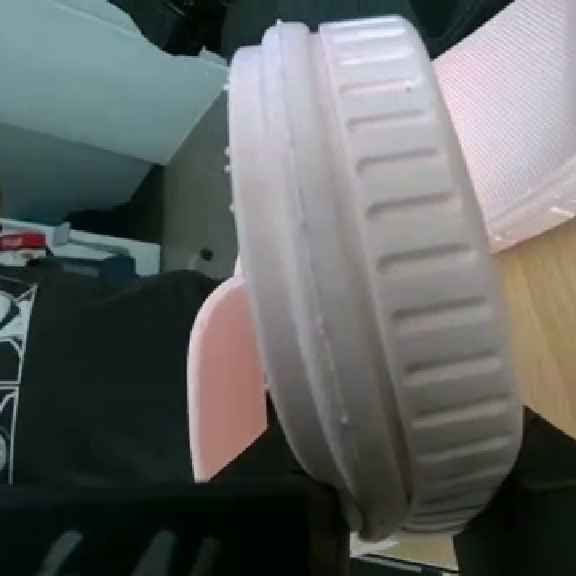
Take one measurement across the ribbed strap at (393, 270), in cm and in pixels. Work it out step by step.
Physical span: about 3.1 cm
Opposite edges: (251, 305), (489, 248)
Span in pixels = sqrt((489 - 251)^2 + (305 - 248)^2) = 245 px
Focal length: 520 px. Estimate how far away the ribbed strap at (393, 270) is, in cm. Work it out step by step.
Distance = focal length * physical span / span in pixels = 520 * 3.1 / 245 = 6.6 cm
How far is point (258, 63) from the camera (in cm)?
7.2
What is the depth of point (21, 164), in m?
3.648
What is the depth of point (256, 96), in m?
0.069
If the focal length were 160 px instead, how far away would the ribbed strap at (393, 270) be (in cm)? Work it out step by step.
Distance = focal length * physical span / span in pixels = 160 * 3.1 / 245 = 2.0 cm
